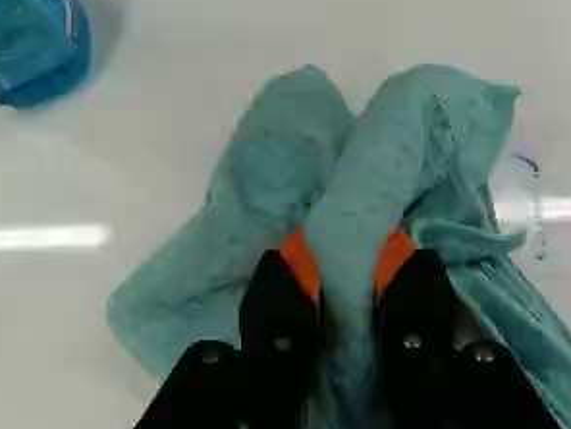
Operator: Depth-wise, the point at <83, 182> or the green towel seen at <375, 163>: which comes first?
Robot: The green towel seen at <375, 163>.
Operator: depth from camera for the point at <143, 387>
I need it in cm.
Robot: About 20.3 centimetres.
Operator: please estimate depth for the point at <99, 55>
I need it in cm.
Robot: About 27.9 centimetres.
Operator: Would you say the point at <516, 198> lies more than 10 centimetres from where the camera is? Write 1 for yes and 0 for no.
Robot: 1
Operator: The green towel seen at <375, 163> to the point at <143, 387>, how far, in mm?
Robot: About 131 millimetres.
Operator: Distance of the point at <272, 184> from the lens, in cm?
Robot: About 19.9 centimetres.
